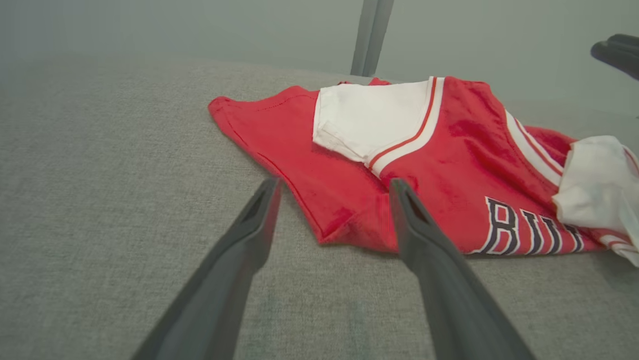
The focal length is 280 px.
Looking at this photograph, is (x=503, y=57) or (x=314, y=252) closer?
(x=314, y=252)

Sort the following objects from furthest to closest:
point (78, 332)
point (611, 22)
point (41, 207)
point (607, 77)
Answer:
1. point (607, 77)
2. point (611, 22)
3. point (41, 207)
4. point (78, 332)

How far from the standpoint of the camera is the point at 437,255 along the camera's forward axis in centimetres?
7.3

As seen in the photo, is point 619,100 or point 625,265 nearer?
point 625,265

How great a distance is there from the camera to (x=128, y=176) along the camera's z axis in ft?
0.641

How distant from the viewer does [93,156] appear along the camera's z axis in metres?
0.205

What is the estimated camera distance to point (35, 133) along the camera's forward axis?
0.220m

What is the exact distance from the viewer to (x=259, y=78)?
1.104ft

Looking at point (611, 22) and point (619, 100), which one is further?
point (619, 100)

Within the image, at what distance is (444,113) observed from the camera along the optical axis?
0.877 ft

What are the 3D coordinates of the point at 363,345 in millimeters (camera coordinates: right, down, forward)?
(22, 84, 141)

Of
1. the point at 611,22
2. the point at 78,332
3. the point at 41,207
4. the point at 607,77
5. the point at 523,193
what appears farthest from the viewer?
the point at 607,77

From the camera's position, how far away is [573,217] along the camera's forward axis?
186mm

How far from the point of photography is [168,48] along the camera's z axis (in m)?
0.636

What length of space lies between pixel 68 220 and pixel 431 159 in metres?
0.255

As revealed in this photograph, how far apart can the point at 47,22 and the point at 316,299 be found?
84.6cm

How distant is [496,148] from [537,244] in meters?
0.087

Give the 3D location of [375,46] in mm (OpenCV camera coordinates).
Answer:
(138, -326, 665)

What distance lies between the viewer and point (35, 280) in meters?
0.141

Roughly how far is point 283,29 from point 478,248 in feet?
2.039

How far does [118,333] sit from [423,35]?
2.478 feet

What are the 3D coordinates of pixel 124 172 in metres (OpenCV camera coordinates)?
(-0.140, -0.006, 0.198)

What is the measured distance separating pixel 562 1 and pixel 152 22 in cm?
94.4
